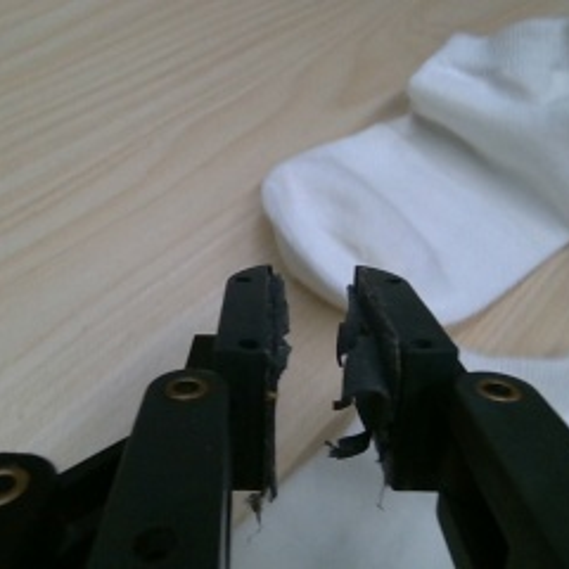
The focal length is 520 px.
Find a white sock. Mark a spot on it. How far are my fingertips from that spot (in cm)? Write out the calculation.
Where the fingertips would meet: at (314, 318), depth ≈ 11.4 cm
White sock: at (449, 195), depth ≈ 19.0 cm
Ahead = object depth - fingertip depth = 19.0 - 11.4 = 7.6 cm
Right of the fingertips ≈ 5.7 cm
Down from the fingertips ≈ -4.1 cm
Total distance = √(ahead² + right² + down²) = √(7.6² + 5.7² + (-4.1)²) = 10.3 cm
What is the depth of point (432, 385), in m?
0.076
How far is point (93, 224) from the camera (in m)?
0.164
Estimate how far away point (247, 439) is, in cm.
7.6
